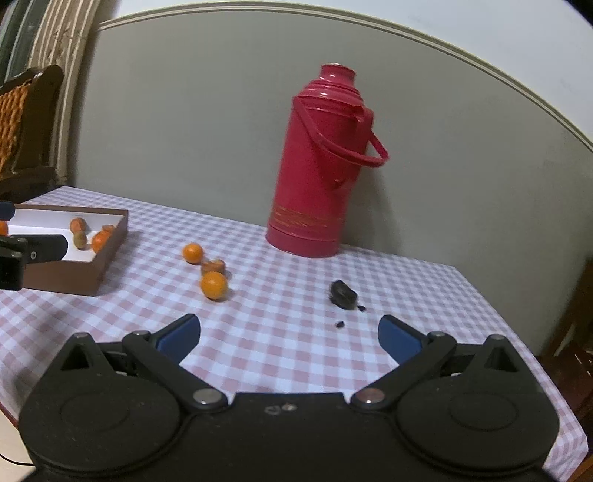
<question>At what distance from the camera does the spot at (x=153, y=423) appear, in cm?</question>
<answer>It's roughly 4.3 centimetres from the lens.</answer>
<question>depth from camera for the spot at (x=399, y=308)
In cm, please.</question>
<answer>Close to 39.6 centimetres.</answer>
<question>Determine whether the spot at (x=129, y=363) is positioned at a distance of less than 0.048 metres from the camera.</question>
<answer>no</answer>
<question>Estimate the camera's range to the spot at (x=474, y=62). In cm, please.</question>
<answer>Roughly 46.3 centimetres.</answer>
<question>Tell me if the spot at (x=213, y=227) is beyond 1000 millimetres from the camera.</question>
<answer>no</answer>
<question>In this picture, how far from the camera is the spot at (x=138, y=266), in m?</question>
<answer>Close to 0.357 metres.</answer>
